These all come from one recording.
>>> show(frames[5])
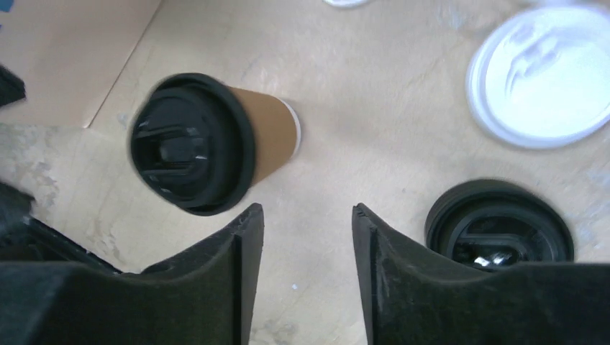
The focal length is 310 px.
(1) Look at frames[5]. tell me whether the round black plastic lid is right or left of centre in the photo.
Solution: Right.
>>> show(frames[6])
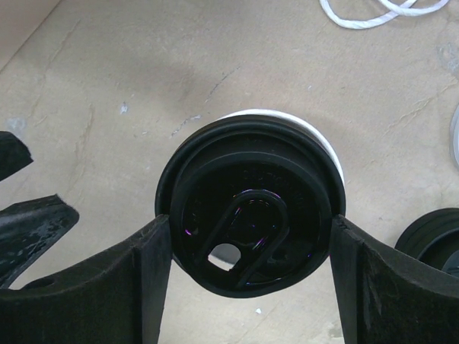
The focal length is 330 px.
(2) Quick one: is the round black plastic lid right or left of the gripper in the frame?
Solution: Right.
